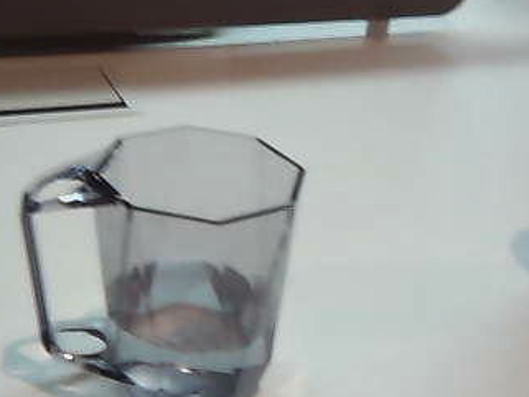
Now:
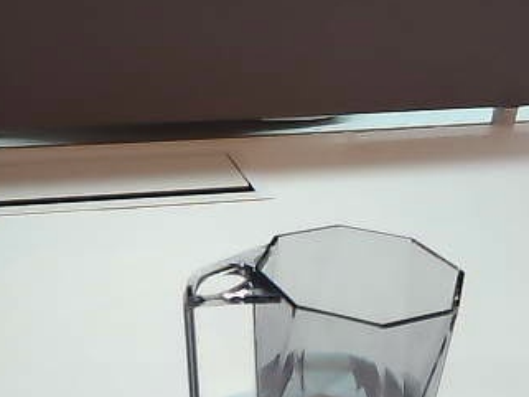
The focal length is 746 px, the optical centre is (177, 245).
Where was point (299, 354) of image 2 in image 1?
[141, 259]
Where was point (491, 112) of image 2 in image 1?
[365, 26]
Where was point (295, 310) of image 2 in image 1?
[132, 212]
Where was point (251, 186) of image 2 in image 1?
[124, 102]
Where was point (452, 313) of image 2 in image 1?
[290, 208]
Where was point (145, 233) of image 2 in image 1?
[11, 151]
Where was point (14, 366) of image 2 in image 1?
out of view
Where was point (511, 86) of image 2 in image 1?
out of view
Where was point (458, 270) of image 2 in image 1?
[299, 167]
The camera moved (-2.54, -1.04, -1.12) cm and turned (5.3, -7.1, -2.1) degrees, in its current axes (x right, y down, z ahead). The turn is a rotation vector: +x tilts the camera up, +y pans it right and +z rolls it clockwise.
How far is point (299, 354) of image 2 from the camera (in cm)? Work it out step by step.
In image 1: (141, 259)
Lens distortion: small
Corrected for the turn = (141, 259) rotated by (-5.3, 7.1, 2.1) degrees = (232, 329)
Shift in x = 232 - 299 = -67 px
Pixels from centre = 232 - 177 = 55 px
Depth = (focal length * move right - pixels from centre * move ahead) / shift = (746 * (-2.54) - 55 * (-1.12)) / (-67) = (-1894.84 - (-61.6)) / (-67) = -1833.24 / (-67) = 27.4 cm
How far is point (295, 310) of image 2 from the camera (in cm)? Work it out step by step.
In image 1: (132, 212)
Lens distortion: small
Corrected for the turn = (132, 212) rotated by (-5.3, 7.1, 2.1) degrees = (225, 281)
Shift in x = 225 - 295 = -70 px
Pixels from centre = 225 - 177 = 48 px
Depth = (focal length * move right - pixels from centre * move ahead) / shift = (746 * (-2.54) - 48 * (-1.12)) / (-70) = (-1894.84 - (-53.76)) / (-70) = -1841.08 / (-70) = 26.3 cm
